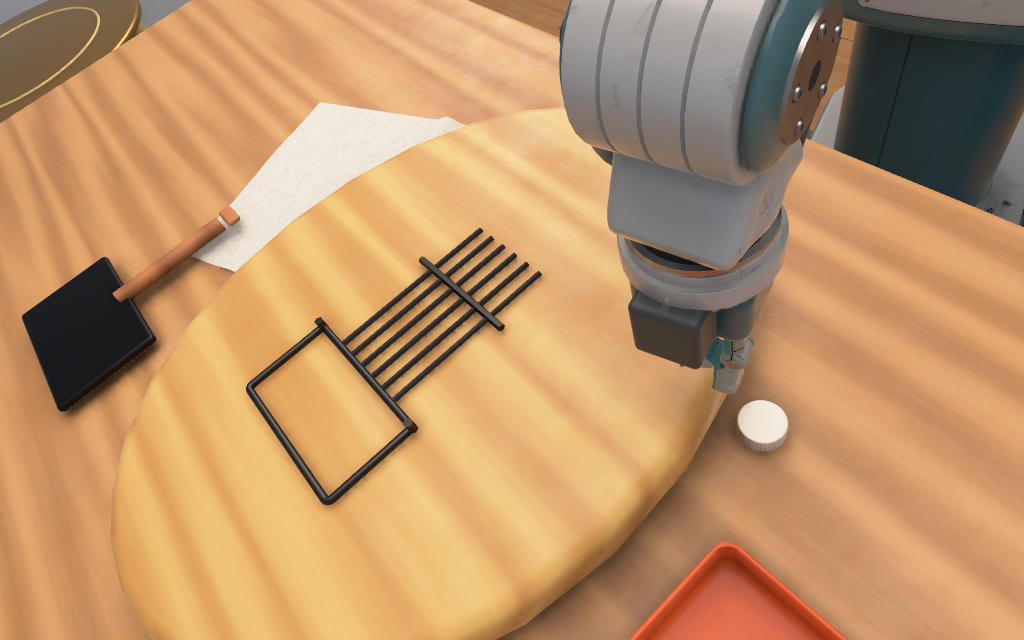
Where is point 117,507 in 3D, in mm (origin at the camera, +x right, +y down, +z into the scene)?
(-275, 131, 453)

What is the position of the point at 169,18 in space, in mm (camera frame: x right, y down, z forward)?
(-533, -469, 1010)

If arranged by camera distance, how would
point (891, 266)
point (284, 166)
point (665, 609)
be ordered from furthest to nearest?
point (284, 166) > point (891, 266) > point (665, 609)

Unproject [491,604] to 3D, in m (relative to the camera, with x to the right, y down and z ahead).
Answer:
(-0.011, 0.155, 0.354)

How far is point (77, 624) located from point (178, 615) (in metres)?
0.129

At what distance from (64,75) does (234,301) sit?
103.4 cm

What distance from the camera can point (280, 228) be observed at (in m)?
0.649

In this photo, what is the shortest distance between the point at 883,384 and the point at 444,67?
0.558m

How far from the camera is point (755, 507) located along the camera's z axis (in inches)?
15.29

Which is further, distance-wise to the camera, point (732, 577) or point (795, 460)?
point (795, 460)

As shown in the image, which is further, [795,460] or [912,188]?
[912,188]

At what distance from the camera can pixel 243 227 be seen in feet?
2.186

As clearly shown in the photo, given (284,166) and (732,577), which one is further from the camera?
(284,166)

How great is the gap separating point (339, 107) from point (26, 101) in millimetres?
865

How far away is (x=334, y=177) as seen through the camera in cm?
67.4

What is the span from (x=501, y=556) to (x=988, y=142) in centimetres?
64.0

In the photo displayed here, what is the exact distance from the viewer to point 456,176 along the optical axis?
55.6cm

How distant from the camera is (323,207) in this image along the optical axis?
57.8 cm

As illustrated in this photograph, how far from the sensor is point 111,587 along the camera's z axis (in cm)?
47.0

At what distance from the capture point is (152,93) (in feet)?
2.900

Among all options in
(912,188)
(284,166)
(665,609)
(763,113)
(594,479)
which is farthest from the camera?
(284,166)

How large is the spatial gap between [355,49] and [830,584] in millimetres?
760

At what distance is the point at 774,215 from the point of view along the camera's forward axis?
0.240 meters
